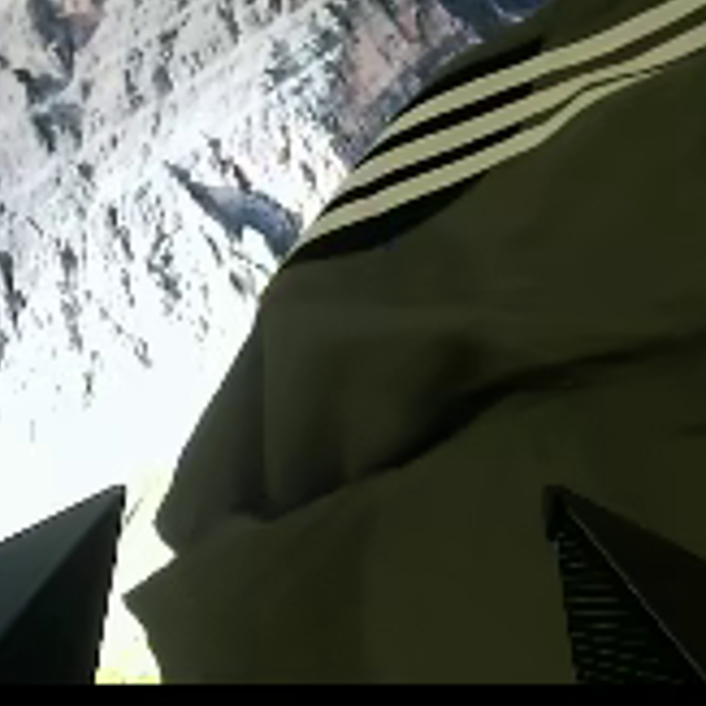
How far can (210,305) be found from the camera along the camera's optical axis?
580 millimetres

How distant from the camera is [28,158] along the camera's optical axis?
0.642m

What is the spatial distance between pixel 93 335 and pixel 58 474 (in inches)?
3.22

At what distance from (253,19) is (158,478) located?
11.15 inches

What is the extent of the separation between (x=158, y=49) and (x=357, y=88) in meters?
0.138

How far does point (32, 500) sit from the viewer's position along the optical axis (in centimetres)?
57.6

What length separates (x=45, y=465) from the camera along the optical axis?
0.580 meters

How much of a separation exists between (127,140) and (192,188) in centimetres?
5.9

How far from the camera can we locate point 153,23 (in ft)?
2.121

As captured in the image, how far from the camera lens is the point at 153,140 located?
62.2cm

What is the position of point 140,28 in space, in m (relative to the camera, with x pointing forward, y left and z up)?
(0.648, 0.134, 0.206)

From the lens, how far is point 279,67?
0.612 meters

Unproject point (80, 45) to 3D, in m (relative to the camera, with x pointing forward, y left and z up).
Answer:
(0.657, 0.175, 0.198)

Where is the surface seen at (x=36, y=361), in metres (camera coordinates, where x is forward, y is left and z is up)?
(0.600, 0.185, -0.005)

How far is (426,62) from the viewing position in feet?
1.920

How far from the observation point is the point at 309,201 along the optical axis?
57.9 cm

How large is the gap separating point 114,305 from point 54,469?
10.0 cm

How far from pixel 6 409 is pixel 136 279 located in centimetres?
10.7
